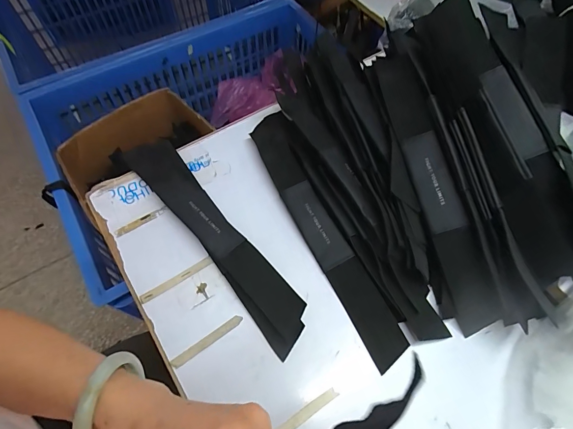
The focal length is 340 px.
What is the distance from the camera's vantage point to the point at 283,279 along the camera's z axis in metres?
0.357

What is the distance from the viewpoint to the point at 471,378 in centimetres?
32.8

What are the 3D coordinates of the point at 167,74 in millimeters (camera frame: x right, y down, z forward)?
(-354, -418, 1024)

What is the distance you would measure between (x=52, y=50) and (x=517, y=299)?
5.258 feet

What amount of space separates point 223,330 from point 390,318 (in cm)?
16.8

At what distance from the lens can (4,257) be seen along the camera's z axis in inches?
44.77

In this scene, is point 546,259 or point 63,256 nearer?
point 546,259

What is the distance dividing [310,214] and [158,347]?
0.206 metres

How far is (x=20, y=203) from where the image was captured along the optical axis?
1228 mm

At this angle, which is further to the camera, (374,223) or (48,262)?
(48,262)

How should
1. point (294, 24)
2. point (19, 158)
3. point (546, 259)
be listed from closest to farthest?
point (546, 259) → point (294, 24) → point (19, 158)

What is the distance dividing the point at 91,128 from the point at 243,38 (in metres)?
0.529

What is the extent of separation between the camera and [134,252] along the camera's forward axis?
397mm

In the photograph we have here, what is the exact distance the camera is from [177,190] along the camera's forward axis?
393mm

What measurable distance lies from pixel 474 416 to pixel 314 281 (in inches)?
7.41

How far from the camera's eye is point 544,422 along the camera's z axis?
293 millimetres

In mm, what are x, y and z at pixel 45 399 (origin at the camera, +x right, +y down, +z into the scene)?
(-164, 126, 233)

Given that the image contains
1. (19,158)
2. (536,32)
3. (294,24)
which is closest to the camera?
(536,32)

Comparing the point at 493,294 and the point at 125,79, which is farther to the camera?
the point at 125,79

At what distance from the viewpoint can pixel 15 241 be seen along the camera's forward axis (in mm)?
1171

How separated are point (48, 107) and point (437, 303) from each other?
1049 millimetres

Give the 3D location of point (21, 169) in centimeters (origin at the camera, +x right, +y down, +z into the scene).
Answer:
(-98.9, -17.0, 128.0)

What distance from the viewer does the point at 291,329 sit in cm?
33.9
